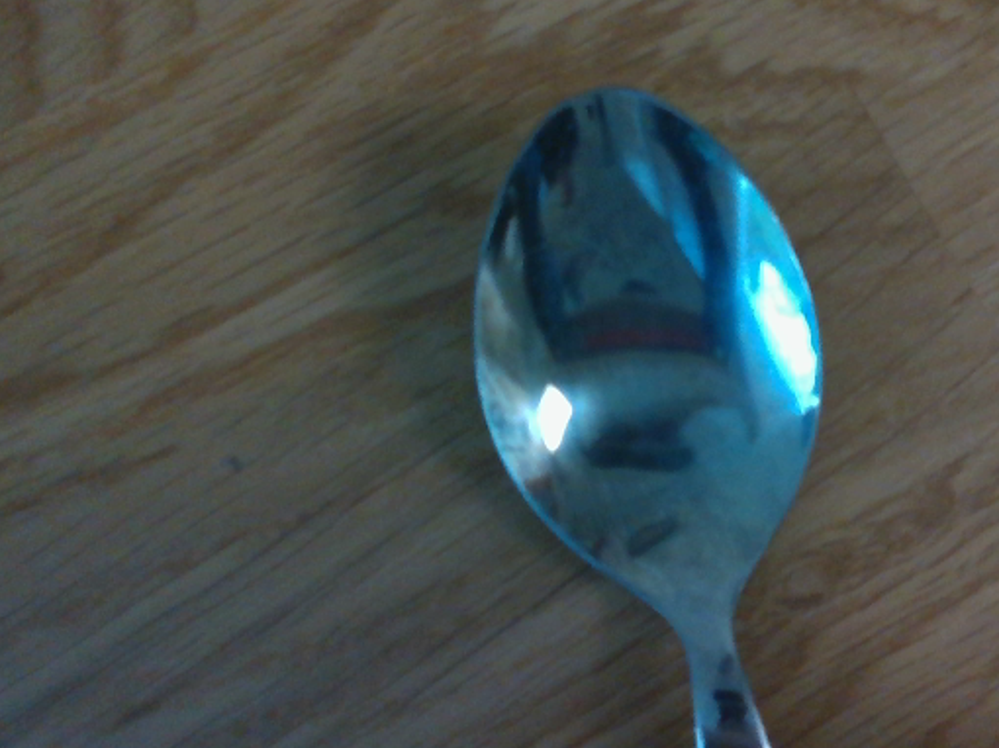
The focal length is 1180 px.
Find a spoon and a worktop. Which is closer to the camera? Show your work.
Spoon: pixel (643, 371), depth ≈ 13.5 cm
Worktop: pixel (192, 467), depth ≈ 15.8 cm
Comparison: 13.5 < 15.8
Answer: spoon
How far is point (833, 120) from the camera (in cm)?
16.3
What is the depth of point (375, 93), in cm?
16.5
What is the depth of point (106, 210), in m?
0.163
